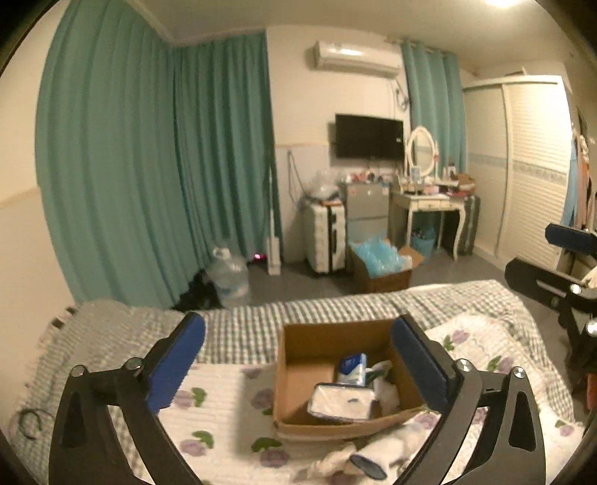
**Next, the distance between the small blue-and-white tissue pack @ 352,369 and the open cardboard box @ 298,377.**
0.10 m

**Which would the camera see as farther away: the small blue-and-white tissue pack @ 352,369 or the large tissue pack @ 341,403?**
the small blue-and-white tissue pack

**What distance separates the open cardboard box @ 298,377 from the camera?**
0.39 m

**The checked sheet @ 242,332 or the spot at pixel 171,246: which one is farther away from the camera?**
the spot at pixel 171,246

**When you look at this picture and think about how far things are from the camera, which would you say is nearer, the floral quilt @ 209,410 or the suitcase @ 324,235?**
the floral quilt

